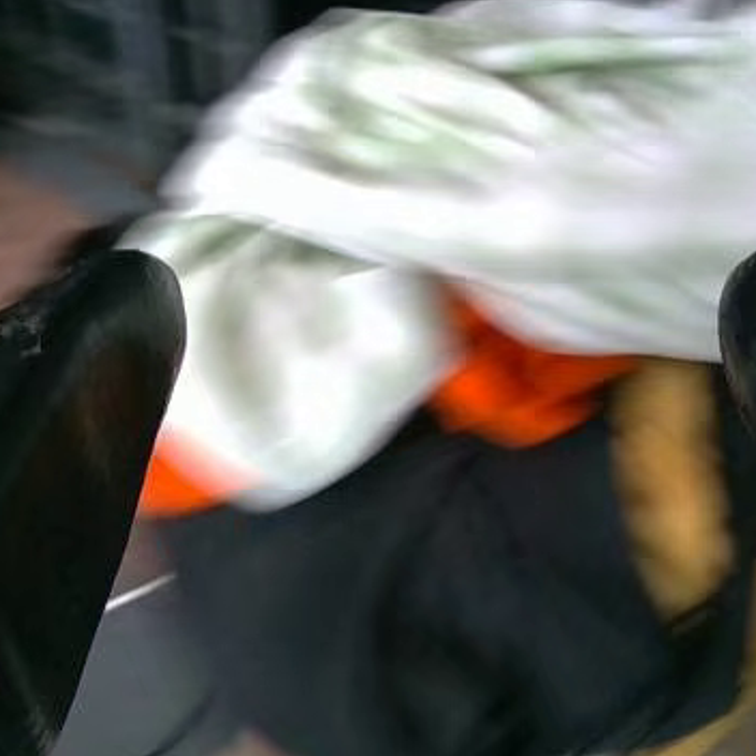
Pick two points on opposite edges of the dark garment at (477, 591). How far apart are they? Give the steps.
Physical span ≈ 18.1 cm
Edge pixels: (183, 591), (746, 591)
Apparent span = 746 - 183 = 563 px
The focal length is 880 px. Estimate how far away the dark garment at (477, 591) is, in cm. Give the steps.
Depth = focal length · physical span / apparent span = 880 · 18.1 / 563 = 28.3 cm
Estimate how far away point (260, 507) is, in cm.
29.8
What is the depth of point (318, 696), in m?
0.260
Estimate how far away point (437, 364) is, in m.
0.288
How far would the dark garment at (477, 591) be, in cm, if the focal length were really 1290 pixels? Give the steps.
Depth = focal length · physical span / apparent span = 1290 · 18.1 / 563 = 41.5 cm
